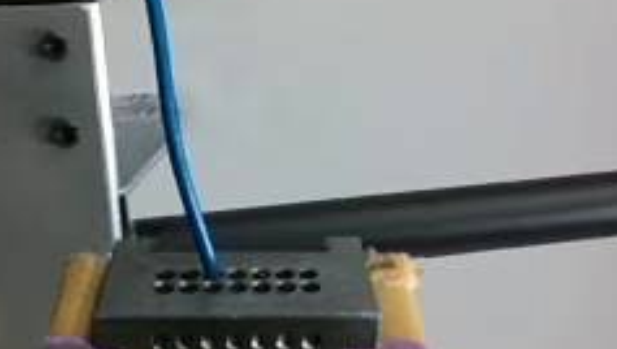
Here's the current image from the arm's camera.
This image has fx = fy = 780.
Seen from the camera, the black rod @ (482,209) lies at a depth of 36 cm.
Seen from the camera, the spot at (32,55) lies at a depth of 25 cm.
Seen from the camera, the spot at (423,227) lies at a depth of 35 cm.
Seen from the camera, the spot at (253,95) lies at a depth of 33 cm.
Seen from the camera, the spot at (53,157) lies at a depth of 26 cm.
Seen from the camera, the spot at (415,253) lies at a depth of 35 cm.
